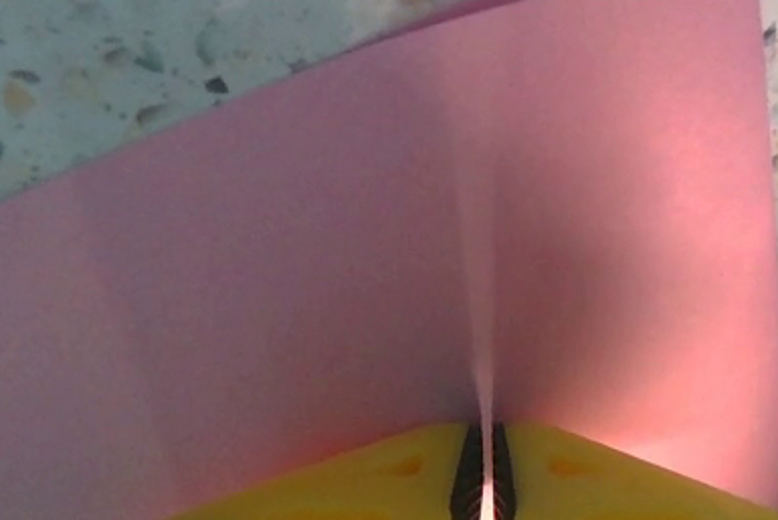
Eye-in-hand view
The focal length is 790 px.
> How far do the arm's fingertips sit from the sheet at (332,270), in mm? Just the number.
34
